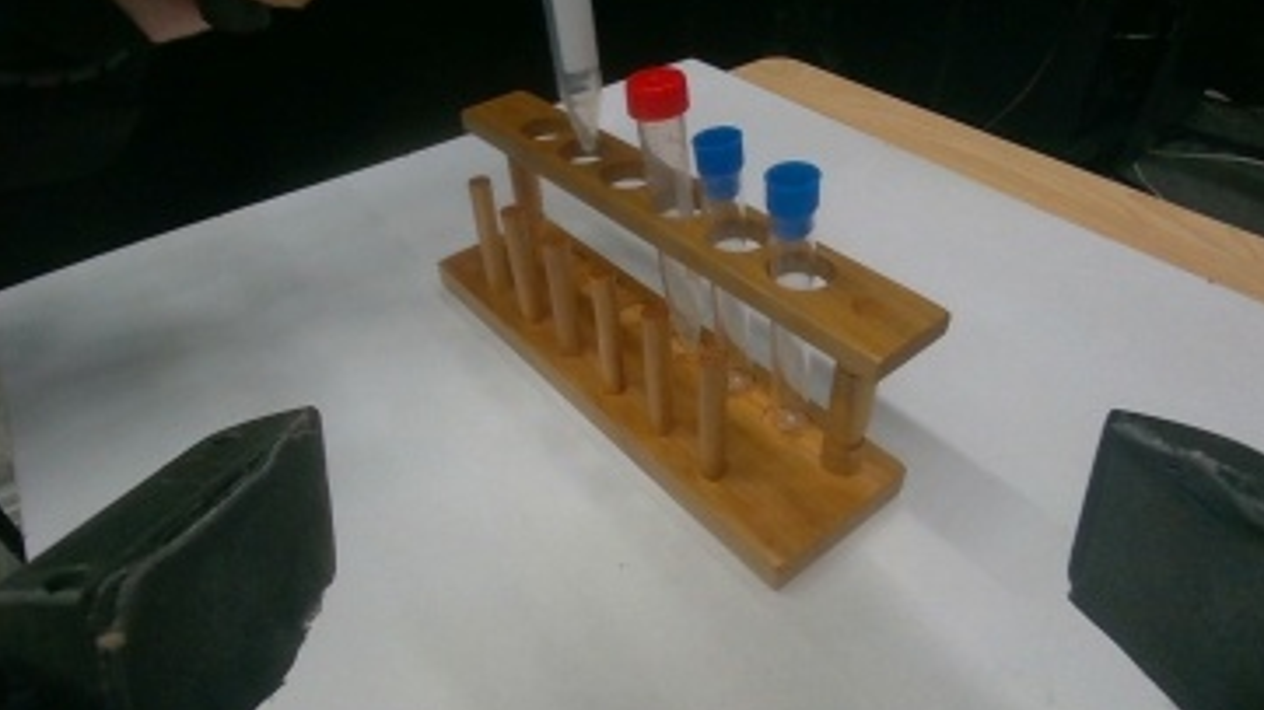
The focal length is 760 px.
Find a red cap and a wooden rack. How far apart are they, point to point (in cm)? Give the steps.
Red cap: at (656, 85), depth ≈ 25.0 cm
Wooden rack: at (779, 491), depth ≈ 27.2 cm
Difference across the image ≈ 14.4 cm
Depth difference = 27.2 - 25.0 = 2.2 cm
Total distance = √(difference across the image² + depth difference²) = √(14.4² + 2.2²) = 14.6 cm
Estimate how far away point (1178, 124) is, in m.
1.691
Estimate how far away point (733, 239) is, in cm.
27.4
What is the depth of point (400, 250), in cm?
43.3
